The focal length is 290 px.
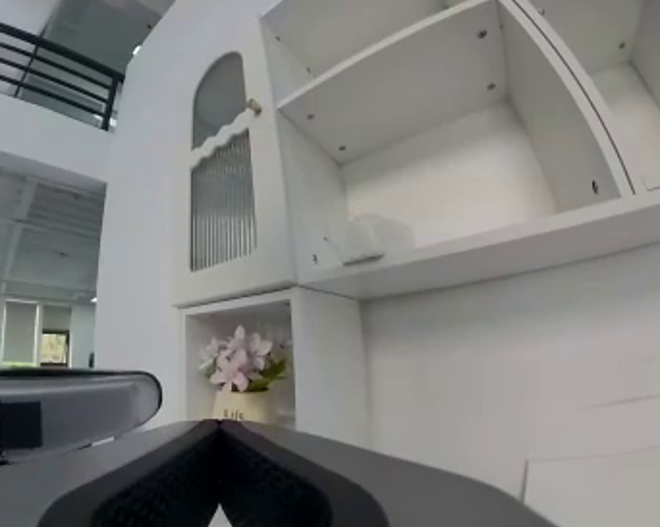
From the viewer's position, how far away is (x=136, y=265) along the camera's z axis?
112.5 cm

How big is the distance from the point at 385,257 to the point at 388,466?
0.292 m

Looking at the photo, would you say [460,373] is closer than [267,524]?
No

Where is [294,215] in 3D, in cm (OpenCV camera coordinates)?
(-5.2, -7.3, 44.1)

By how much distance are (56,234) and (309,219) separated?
3188mm

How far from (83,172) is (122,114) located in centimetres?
60.2

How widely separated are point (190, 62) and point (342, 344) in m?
1.542

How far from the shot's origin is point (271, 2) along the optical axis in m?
0.954

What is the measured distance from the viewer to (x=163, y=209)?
107.0 centimetres

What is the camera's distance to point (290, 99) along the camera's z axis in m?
0.474

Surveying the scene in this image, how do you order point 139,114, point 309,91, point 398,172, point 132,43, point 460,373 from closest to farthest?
point 309,91 < point 460,373 < point 398,172 < point 139,114 < point 132,43

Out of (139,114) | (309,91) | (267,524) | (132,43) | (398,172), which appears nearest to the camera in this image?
(267,524)

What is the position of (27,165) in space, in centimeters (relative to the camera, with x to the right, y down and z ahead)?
(-182.6, -67.4, 112.9)

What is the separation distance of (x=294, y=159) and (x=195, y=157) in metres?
0.245

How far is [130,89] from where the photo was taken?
1.717m

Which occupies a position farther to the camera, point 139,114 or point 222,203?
point 139,114

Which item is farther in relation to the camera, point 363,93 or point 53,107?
point 53,107

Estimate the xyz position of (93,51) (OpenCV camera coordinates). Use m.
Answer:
(-2.417, -2.513, 2.122)

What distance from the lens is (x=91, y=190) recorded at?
5.194 ft

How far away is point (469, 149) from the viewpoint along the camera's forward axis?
22.36 inches

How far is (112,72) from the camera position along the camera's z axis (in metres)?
1.865

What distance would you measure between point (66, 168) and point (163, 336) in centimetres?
145.0

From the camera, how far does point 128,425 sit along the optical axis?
85 mm
